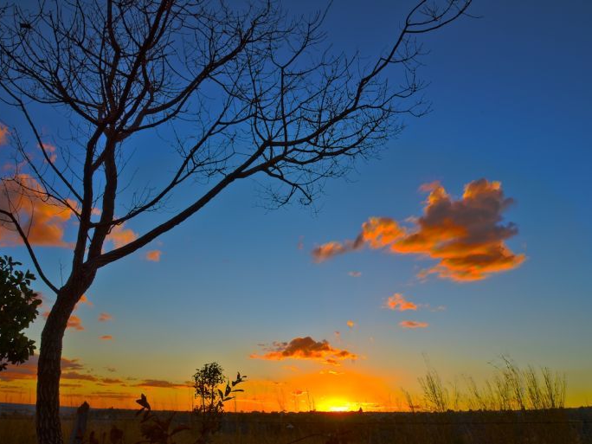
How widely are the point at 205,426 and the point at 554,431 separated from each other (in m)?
6.54

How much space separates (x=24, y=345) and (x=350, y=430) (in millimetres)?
6498

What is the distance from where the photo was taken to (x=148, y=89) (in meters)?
5.84

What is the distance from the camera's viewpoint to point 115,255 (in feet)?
17.8

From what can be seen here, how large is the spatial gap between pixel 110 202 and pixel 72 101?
129 cm

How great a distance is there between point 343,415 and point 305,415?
3320 millimetres

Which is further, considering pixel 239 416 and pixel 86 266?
pixel 239 416

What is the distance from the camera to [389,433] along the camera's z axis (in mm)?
10076

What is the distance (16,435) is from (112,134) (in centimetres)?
724

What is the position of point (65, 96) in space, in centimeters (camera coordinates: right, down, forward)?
(-258, -141, 548)

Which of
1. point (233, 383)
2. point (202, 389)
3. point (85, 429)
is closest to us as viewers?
point (233, 383)

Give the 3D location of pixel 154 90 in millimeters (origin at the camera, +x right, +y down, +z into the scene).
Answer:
(-1873, -1742, 6479)

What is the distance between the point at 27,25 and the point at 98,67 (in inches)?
32.7

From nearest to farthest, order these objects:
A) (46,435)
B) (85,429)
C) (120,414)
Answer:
(46,435)
(85,429)
(120,414)

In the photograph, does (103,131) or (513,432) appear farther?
(513,432)

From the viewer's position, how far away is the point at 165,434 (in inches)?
86.8

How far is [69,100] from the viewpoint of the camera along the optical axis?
5411 millimetres

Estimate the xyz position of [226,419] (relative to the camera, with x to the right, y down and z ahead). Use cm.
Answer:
(-209, 591, 1467)

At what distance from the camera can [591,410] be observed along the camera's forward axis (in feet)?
43.7

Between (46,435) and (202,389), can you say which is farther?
(202,389)

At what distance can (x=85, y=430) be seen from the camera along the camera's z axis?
667 centimetres

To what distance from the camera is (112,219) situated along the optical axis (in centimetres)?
599

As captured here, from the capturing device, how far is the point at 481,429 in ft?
26.2
